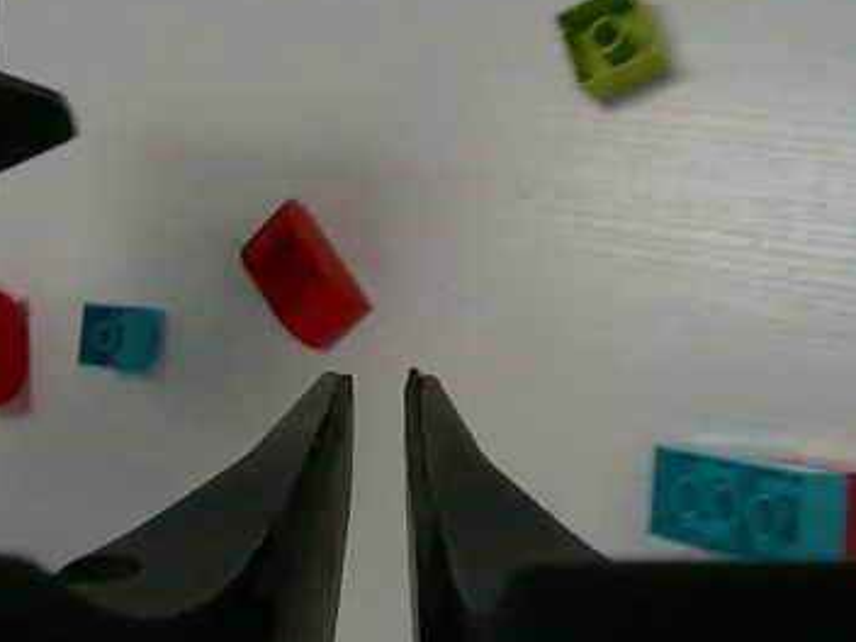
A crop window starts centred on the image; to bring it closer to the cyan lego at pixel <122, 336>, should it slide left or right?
Left.
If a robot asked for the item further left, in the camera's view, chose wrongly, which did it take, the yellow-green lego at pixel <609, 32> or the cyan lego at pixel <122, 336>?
The yellow-green lego.
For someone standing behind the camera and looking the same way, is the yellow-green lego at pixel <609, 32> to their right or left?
Right.
